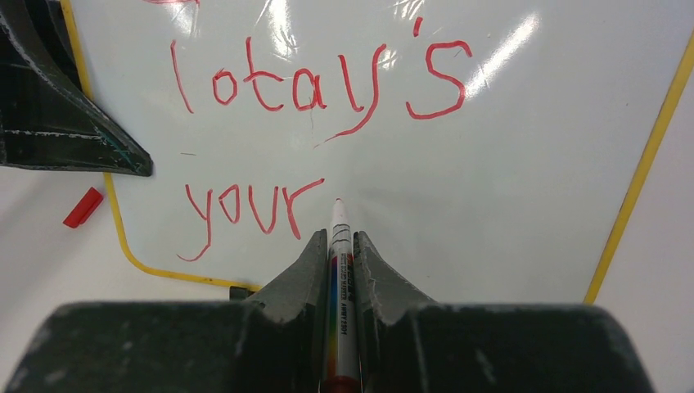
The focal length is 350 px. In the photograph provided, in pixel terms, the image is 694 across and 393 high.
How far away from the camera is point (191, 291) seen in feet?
0.990

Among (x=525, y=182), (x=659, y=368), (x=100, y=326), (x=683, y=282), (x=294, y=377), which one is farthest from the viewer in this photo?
(x=683, y=282)

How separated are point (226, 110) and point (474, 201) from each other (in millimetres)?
169

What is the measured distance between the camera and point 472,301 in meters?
0.252

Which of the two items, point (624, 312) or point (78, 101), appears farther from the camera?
point (624, 312)

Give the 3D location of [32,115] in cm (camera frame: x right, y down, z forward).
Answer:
(-19.8, -5.2, 22.2)

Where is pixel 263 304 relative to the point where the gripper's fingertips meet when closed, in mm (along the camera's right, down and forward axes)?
(-15, 5, -77)

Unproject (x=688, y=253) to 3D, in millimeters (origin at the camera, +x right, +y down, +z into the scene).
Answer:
(295, 48, 302)

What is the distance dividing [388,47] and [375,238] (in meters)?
0.122

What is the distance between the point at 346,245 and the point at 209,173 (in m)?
0.151

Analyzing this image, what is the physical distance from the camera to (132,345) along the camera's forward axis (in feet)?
0.104

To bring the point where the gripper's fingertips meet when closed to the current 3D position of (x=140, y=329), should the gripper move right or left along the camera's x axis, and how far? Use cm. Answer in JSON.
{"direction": "left", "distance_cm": 1.7}

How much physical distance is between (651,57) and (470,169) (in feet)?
0.337

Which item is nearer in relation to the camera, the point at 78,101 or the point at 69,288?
the point at 78,101

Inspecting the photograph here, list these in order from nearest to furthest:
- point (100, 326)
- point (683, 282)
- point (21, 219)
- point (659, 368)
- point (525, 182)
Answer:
point (100, 326) < point (525, 182) < point (659, 368) < point (683, 282) < point (21, 219)

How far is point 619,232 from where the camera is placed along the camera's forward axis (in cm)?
21.6

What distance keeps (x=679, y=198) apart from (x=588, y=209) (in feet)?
0.666

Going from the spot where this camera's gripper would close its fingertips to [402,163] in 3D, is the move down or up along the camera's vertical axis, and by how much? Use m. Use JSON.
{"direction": "up", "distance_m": 0.038}

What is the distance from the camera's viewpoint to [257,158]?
0.778 feet

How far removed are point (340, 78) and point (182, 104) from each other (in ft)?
0.353

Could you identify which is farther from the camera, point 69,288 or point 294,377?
point 69,288

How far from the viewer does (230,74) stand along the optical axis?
21.8 cm

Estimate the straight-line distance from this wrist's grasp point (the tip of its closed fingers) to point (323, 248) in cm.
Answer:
3.0

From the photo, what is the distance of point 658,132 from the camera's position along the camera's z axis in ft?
0.625

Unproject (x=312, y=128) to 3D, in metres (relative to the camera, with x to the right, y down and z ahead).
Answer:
(-0.021, -0.044, 0.222)

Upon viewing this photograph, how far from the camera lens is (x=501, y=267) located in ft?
0.780

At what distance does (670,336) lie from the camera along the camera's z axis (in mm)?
269
